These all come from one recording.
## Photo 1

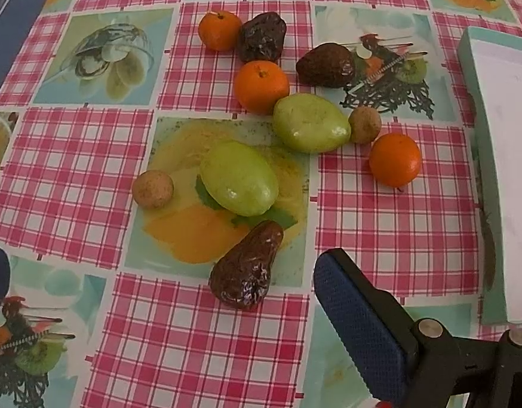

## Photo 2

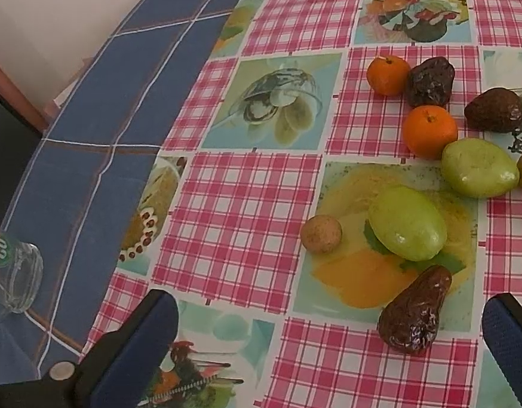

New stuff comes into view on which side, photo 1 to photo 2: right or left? Left
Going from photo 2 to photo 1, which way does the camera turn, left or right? Right
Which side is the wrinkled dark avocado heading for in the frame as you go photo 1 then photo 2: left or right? Right
